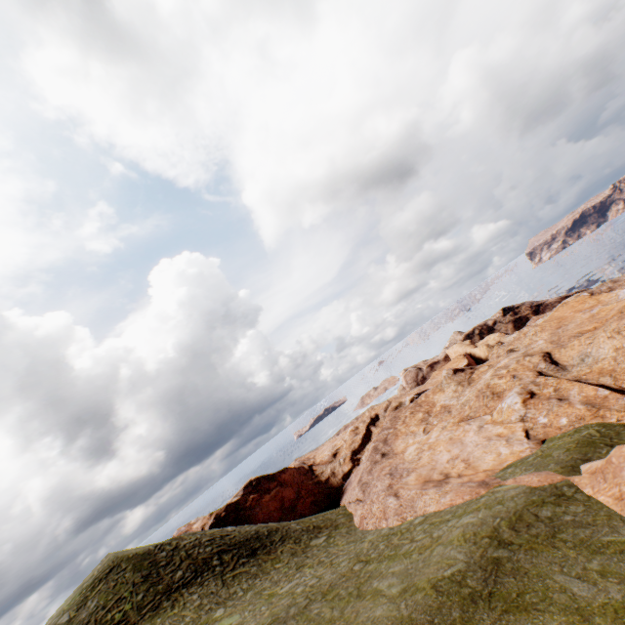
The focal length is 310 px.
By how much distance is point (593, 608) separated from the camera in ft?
27.2

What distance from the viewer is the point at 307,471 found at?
54.3m

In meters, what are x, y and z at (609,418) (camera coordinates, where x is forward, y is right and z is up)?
(19.72, 18.76, -6.69)

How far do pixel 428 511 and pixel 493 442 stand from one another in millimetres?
7880

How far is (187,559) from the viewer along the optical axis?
83.6ft

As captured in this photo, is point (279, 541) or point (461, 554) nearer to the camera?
point (461, 554)

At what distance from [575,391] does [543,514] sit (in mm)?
14794

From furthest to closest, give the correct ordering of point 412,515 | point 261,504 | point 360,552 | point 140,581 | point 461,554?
1. point 261,504
2. point 140,581
3. point 412,515
4. point 360,552
5. point 461,554

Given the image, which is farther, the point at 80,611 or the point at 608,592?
the point at 80,611

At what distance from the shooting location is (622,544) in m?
10.1

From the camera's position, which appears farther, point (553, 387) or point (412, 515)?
point (553, 387)

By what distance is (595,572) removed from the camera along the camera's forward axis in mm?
9453

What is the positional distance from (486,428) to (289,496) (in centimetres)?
2926

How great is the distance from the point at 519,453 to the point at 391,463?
1485 centimetres

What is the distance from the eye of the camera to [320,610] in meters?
14.1

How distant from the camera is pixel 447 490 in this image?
20.6 m

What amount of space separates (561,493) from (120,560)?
32176 mm

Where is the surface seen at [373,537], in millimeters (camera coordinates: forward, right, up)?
(21250, 4150, -15307)

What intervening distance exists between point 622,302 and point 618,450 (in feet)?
90.6

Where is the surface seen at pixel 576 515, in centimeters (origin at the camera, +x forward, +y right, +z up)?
(1238, 1047, -803)

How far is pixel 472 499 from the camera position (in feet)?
59.3

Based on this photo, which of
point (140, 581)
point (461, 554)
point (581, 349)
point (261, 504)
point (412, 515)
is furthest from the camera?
point (261, 504)

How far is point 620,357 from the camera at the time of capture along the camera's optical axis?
2453 centimetres
